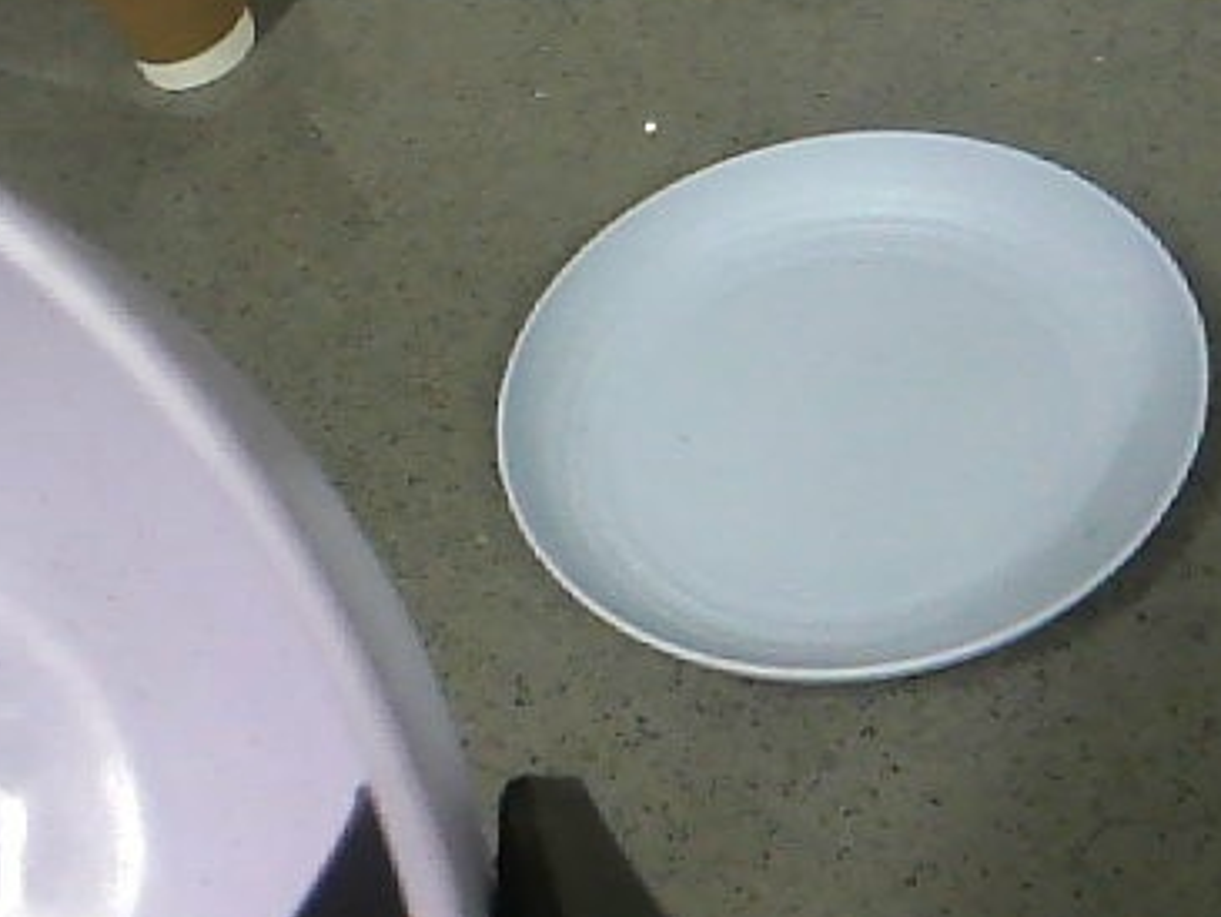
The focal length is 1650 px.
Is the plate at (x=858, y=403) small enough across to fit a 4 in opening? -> no
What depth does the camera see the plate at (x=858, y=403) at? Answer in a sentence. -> From where the picture was taken, the plate at (x=858, y=403) is about 54.8 cm away.
